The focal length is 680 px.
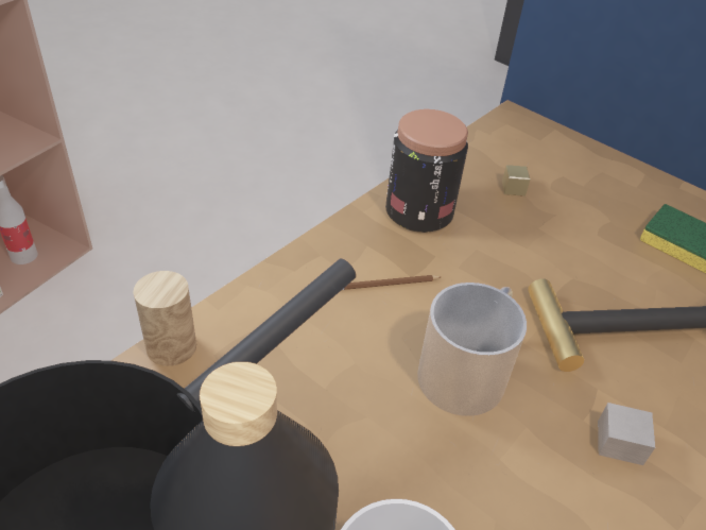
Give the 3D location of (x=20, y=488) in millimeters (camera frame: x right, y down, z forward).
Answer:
(-267, 180, 566)

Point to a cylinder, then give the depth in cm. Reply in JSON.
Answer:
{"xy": [166, 318], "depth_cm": 62.3}

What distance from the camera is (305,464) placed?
307 mm

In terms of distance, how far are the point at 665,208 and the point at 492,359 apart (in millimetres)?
432

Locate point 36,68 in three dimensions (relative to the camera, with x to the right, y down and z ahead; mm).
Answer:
(-637, -397, 1416)

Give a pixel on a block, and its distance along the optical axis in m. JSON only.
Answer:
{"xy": [625, 433], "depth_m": 0.603}

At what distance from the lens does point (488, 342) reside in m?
0.685

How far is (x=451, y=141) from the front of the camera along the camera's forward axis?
2.485 ft

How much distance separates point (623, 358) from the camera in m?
0.709

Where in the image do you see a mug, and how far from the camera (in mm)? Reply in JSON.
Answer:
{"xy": [471, 328], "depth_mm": 686}

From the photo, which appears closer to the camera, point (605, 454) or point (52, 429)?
point (52, 429)

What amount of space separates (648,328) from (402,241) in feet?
0.973

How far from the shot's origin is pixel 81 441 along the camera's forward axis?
1.910 ft

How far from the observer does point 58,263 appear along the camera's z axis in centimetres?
169.2

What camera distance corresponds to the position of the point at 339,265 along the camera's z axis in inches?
22.68

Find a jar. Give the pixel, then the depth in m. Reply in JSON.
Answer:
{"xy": [426, 170], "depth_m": 0.768}

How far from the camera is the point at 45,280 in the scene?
1653 mm

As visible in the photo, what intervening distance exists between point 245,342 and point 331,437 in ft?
0.474

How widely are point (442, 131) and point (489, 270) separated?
17.2cm
